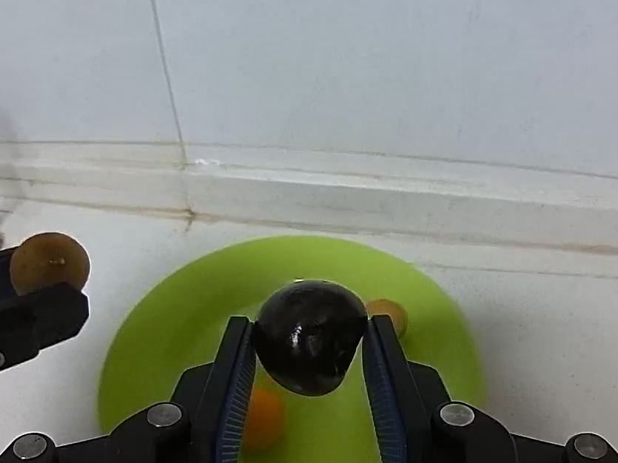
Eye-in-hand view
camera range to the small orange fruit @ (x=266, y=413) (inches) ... 8.3
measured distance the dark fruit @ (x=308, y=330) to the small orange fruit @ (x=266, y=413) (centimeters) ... 12.8
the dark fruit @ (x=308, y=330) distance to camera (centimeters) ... 10.7
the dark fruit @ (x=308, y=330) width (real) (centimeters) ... 2.6
